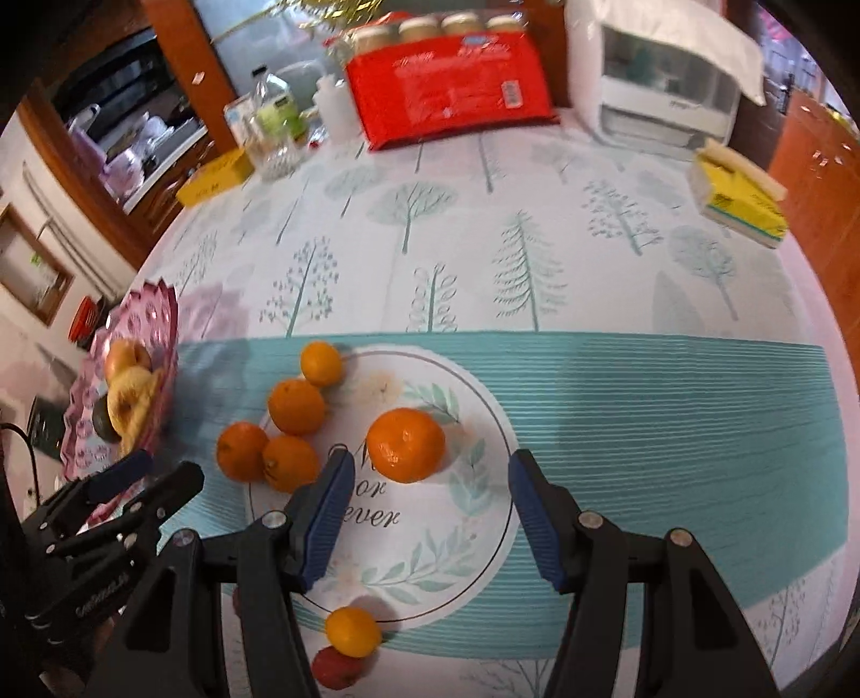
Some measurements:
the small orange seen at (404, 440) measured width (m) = 0.045
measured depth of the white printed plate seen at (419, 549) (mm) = 182
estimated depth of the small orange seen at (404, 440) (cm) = 18.1
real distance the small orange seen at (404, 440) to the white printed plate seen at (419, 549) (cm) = 7.2
